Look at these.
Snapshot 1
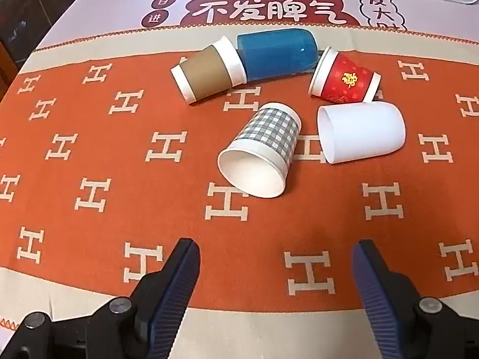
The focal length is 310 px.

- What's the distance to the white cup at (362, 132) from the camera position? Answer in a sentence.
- The picture puts the white cup at (362, 132) at a depth of 34.2 centimeters.
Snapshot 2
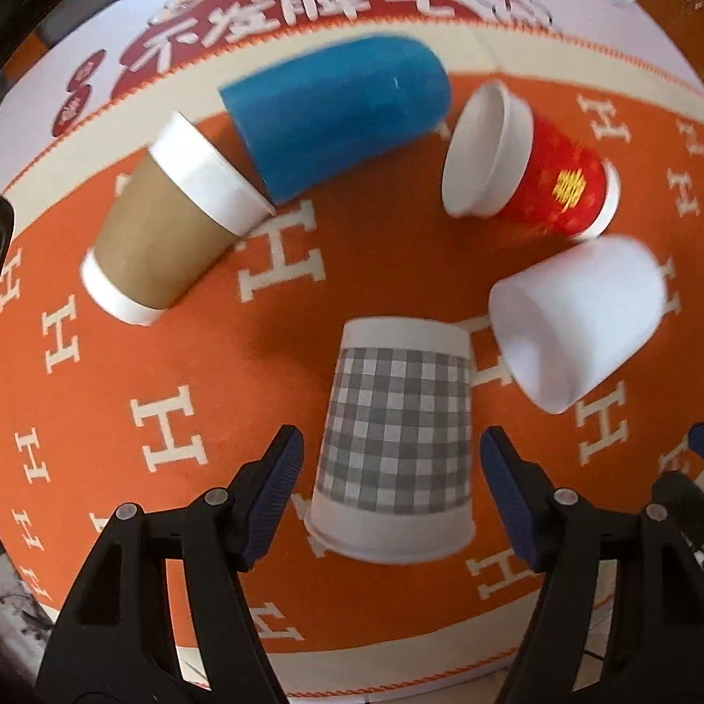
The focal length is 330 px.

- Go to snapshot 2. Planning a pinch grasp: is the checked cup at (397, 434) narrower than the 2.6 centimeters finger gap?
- no
